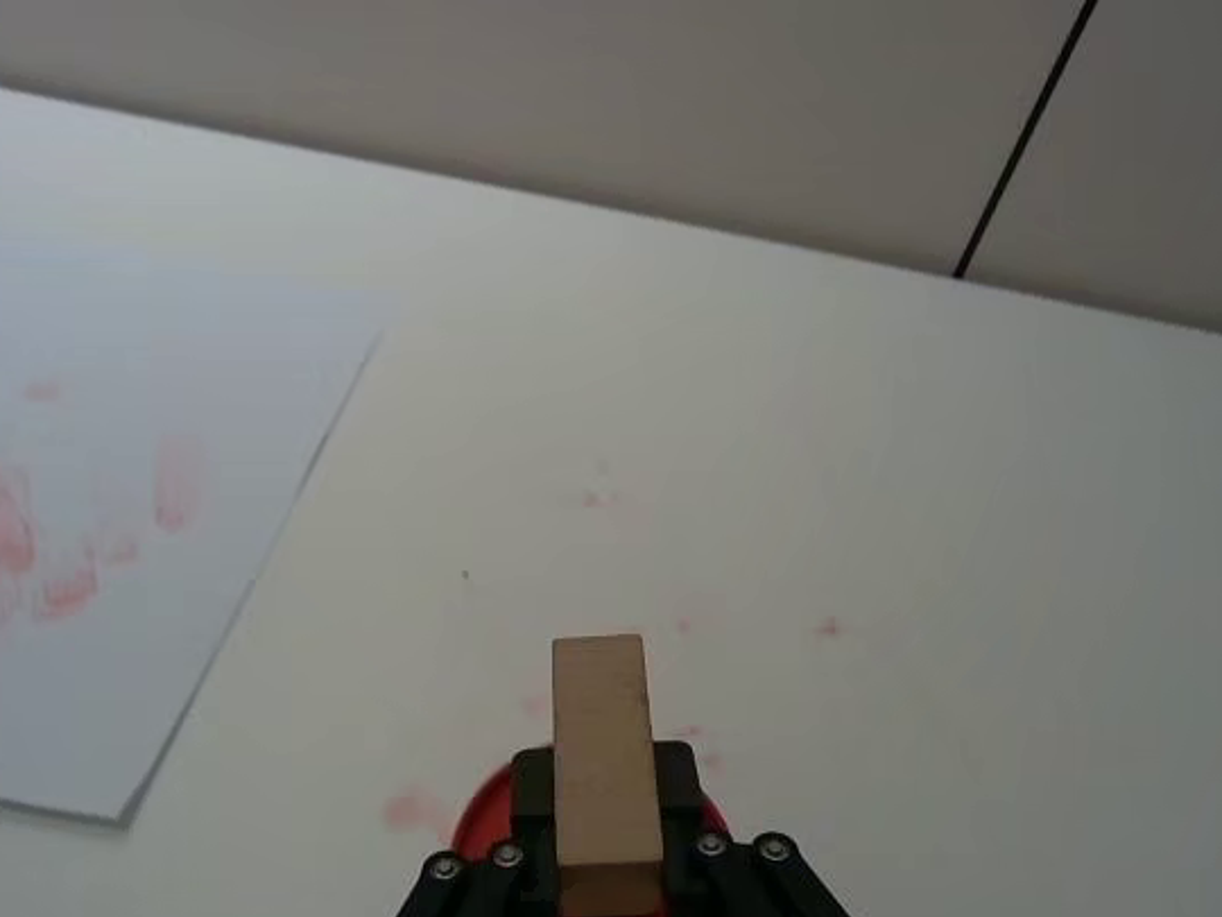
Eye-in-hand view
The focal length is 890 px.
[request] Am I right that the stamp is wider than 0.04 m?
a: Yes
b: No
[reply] b
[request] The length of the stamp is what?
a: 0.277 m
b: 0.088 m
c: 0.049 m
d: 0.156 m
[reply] c
